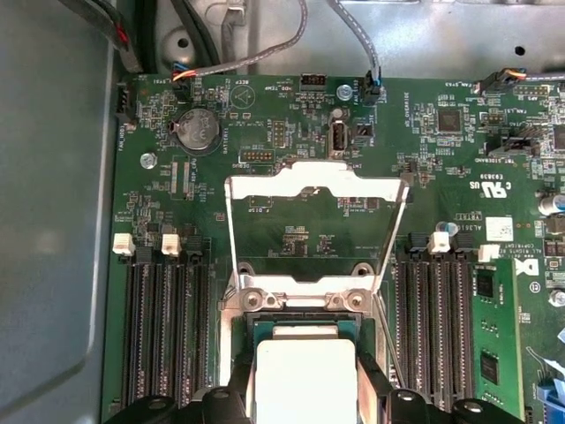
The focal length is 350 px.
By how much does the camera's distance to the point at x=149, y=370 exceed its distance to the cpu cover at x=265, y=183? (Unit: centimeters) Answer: 3.8 centimetres
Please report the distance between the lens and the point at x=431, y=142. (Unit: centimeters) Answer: 17.1 centimetres
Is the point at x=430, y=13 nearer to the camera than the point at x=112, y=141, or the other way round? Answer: The point at x=112, y=141
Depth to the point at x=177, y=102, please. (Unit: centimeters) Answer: 17.1 centimetres
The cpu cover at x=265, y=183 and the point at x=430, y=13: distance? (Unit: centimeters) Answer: 15.4 centimetres
